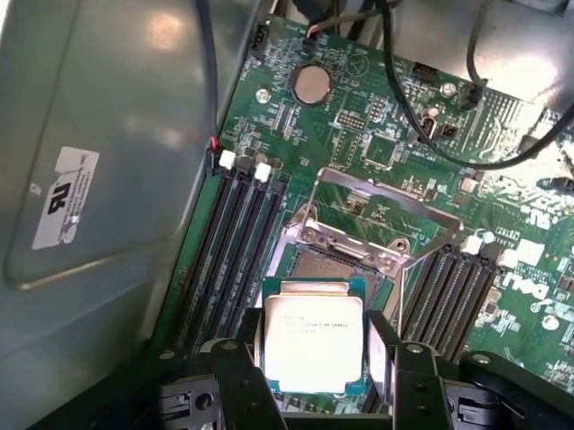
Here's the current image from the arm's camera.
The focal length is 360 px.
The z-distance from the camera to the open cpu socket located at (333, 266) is 203 millimetres.
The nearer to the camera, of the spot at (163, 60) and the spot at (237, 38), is the spot at (163, 60).
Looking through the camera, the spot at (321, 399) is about 216 millimetres away.
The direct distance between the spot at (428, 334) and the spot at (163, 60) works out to 192 millimetres.
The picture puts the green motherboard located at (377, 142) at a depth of 200 millimetres.
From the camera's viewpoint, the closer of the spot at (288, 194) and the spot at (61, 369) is the spot at (61, 369).
